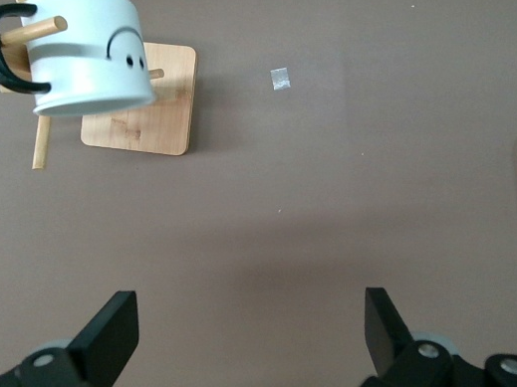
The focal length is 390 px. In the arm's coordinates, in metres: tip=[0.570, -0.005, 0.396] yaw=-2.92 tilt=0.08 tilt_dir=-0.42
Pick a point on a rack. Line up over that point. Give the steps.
Rack: pixel (162, 120)
Where the gripper would land: (288, 183)
Error right in the picture ~ -0.182 m
Error up in the picture ~ 0.095 m
Picture right, in the arm's axes = (cos(yaw), sin(yaw)) = (cos(-2.92), sin(-2.92)) = (-0.976, -0.220)
Picture up, in the arm's axes = (-sin(yaw), cos(yaw)) = (0.220, -0.976)
Move = error right * picture right + error up * picture up = -0.182 * (-0.976, -0.220) + 0.095 * (0.220, -0.976) = (0.199, -0.053) m
Target = tip + move = (0.570, -0.005) + (0.199, -0.053) = (0.769, -0.058) m
Length of the move = sqrt(0.199**2 + (-0.053)**2) = 0.206 m
Lined up already (within 0.02 m)? 0.206 >= 0.02, so no
